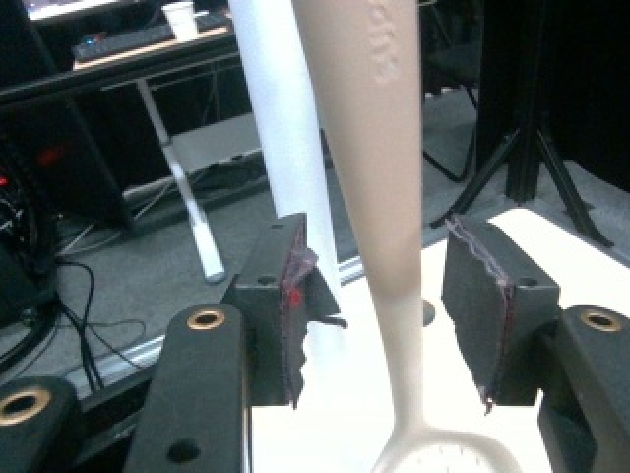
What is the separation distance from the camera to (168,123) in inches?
64.76

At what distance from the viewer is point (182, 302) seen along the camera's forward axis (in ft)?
4.607

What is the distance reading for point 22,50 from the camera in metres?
1.289

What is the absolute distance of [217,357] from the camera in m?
0.064

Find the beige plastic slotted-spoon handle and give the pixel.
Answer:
[369, 148]

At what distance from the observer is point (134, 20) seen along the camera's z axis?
142.9cm

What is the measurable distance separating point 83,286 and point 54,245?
266mm

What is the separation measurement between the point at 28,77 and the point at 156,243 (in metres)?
0.665

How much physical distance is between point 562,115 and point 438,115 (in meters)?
0.900

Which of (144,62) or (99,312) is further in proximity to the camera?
(99,312)

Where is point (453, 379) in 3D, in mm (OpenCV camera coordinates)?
(138, 142, 417)

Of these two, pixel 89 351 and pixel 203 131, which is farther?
pixel 203 131

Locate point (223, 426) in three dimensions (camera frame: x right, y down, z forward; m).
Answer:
(-0.011, 0.023, 0.052)

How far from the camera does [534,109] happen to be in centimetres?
138.2

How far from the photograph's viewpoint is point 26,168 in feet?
5.621

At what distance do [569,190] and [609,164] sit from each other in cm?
17.4

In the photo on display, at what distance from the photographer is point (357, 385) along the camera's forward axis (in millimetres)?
428

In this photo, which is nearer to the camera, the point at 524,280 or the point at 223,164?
the point at 524,280
